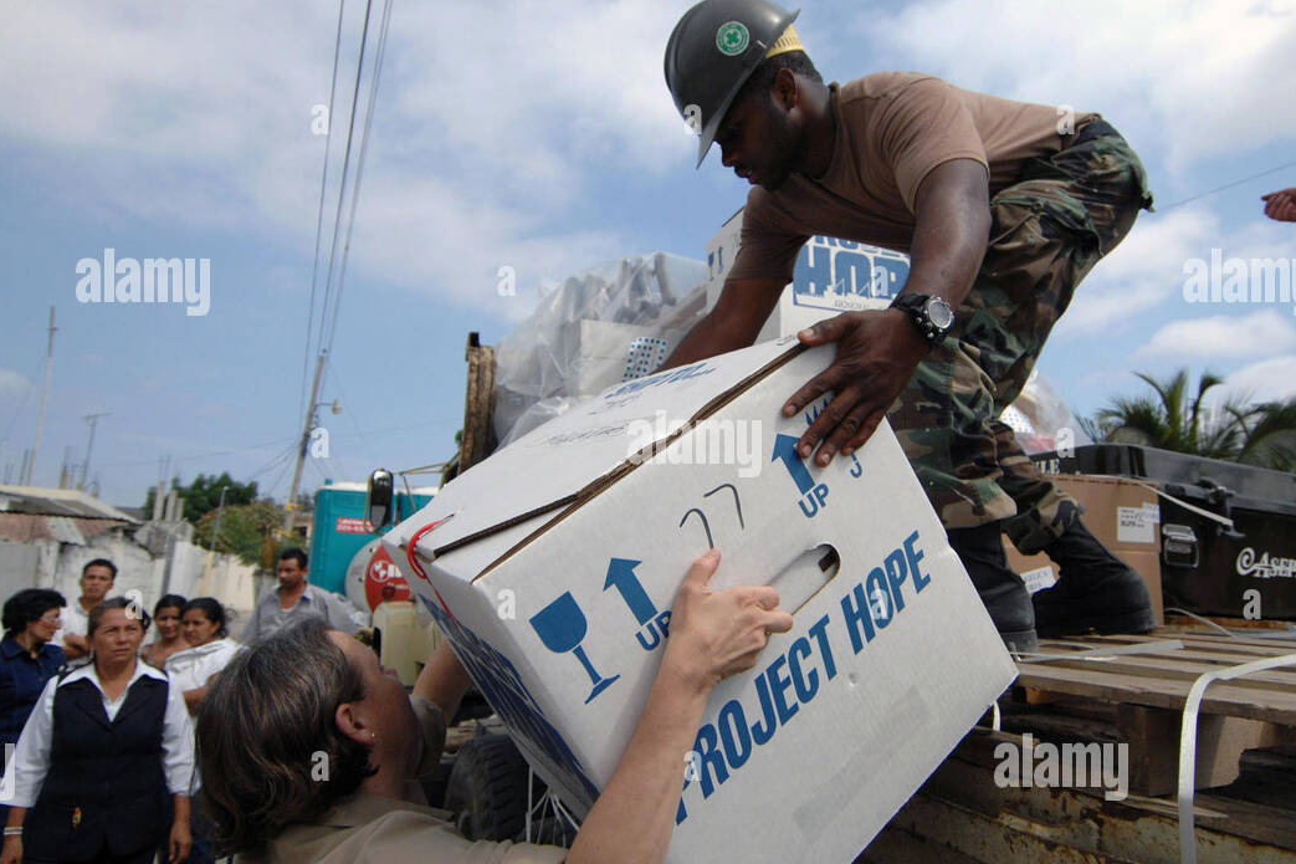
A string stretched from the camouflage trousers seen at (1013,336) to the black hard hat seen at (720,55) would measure 0.66 m.
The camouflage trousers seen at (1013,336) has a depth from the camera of 1.81 m.
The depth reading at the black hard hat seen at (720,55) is 1.58 m.
